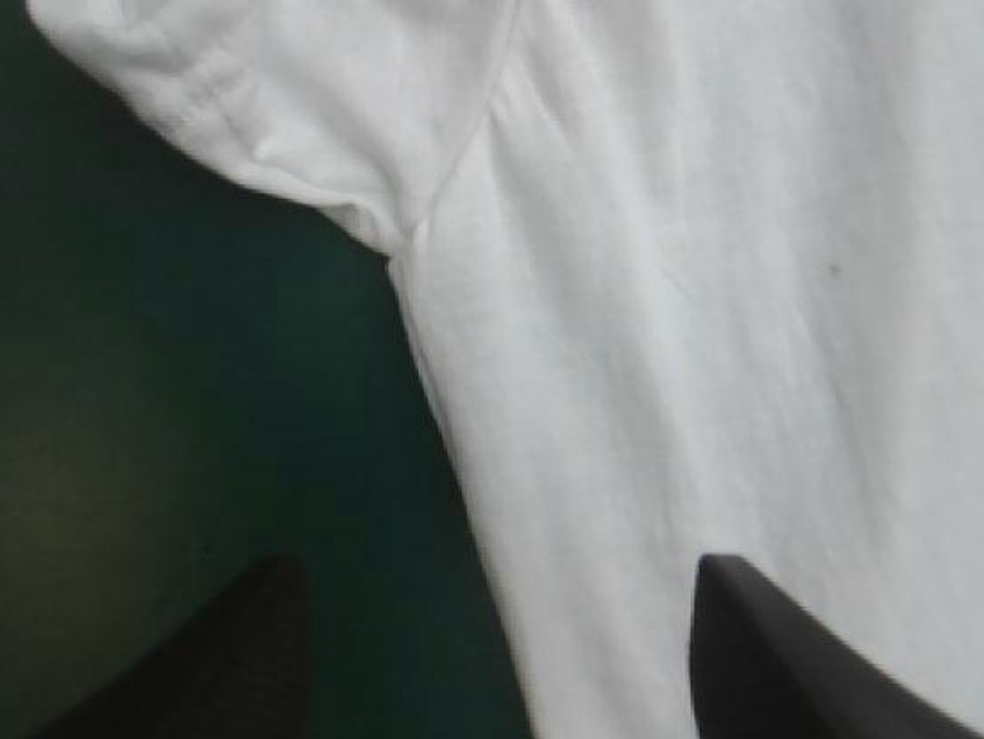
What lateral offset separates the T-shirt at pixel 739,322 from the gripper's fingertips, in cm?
Right: 5.0 cm.
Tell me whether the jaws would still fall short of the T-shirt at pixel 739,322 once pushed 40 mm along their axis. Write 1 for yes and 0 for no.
1
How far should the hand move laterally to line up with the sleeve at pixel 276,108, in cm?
Left: 4.4 cm.
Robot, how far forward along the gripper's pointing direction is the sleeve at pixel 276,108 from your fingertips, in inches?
3.1 in.
